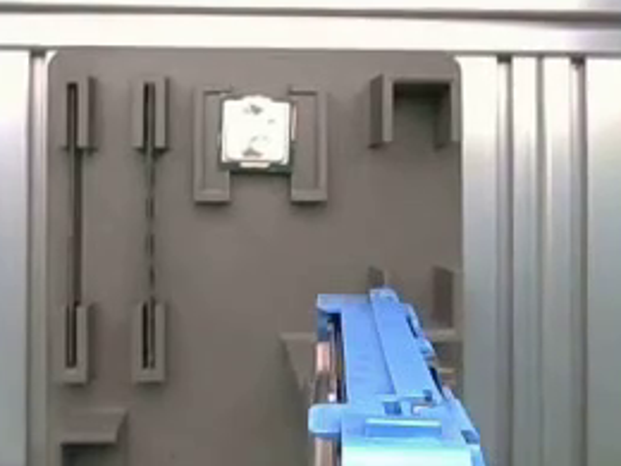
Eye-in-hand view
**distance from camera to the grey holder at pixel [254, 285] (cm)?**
47.4 centimetres

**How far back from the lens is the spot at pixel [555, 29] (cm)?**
49.0 centimetres

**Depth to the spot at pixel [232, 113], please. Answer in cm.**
45.8 centimetres

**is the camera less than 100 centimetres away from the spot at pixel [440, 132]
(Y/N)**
Y

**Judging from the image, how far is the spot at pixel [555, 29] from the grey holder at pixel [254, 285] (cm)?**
20.6 centimetres

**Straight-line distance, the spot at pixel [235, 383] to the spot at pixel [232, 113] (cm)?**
13.4 centimetres

